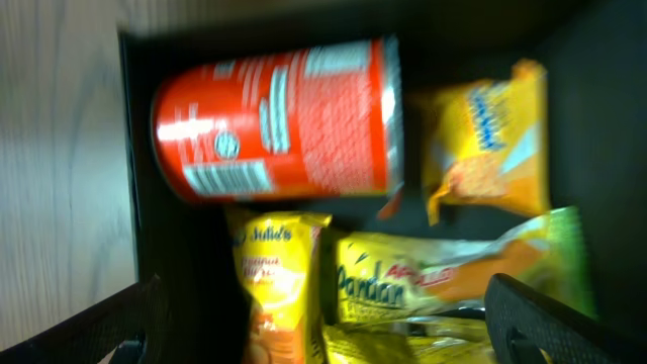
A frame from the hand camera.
- quick one: in the image, would the yellow Apollo packet at 483,142 go down or up to get to the yellow snack packet at 394,277?
= down
- For alignment with the gripper, which side of the frame should the yellow Apollo packet at 483,142 be shifted toward?
= left
- Should the gripper move right or left so that it ends up closer to the yellow snack packet at 394,277?
= right
